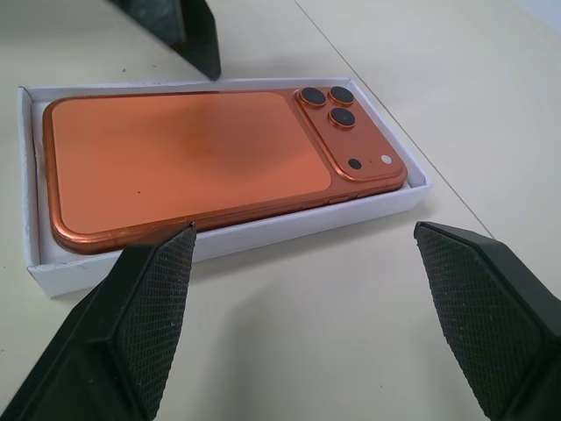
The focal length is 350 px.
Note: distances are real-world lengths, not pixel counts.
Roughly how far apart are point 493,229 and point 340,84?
130 mm

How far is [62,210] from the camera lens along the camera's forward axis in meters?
0.118

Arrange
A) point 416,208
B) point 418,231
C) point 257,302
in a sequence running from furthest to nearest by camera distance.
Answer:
point 416,208
point 257,302
point 418,231

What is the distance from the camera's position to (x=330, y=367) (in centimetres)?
13.1

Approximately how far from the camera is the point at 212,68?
147mm

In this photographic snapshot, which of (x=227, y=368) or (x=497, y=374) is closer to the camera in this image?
(x=497, y=374)

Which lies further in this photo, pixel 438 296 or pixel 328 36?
pixel 328 36

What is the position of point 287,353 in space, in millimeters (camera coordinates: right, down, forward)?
(4, 55, 131)

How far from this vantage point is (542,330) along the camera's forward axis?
2.23 inches

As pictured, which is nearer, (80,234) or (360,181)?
(80,234)

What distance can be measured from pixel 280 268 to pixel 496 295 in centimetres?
9.6

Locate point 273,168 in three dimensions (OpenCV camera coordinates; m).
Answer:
(-0.001, -0.019, 0.157)

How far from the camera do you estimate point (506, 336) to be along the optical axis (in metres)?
0.064

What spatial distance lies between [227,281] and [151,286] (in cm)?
7.6

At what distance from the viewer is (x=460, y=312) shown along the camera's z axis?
0.255 feet

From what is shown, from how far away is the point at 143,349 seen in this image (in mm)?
64

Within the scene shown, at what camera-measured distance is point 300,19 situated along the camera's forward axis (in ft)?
1.012

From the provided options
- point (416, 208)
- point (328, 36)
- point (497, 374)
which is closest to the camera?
point (497, 374)

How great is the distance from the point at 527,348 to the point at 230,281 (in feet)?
0.344

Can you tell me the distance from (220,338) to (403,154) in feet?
0.467

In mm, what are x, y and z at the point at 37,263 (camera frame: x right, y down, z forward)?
(-79, 18, 114)

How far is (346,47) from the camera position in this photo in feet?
0.975
